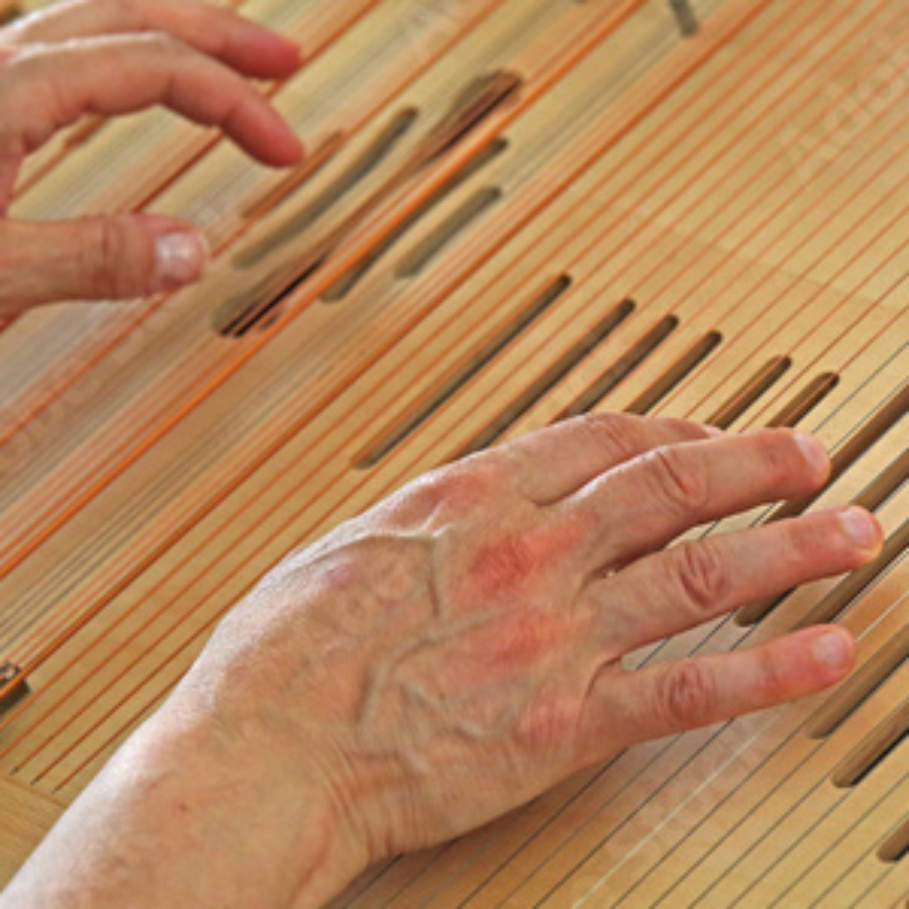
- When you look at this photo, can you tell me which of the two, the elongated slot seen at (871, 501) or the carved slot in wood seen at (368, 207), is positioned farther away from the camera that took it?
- The carved slot in wood is further away.
